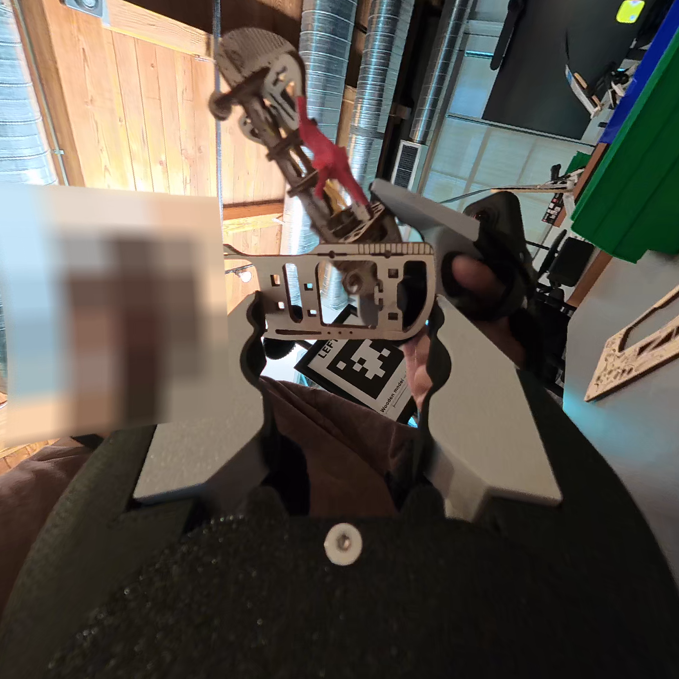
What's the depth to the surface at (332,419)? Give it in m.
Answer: 0.447
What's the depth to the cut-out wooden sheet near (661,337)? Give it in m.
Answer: 0.255
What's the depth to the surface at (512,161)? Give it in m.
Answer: 4.310
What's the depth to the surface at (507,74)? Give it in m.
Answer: 2.851
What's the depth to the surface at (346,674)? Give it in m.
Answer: 0.040
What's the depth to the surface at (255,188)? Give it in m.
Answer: 3.312
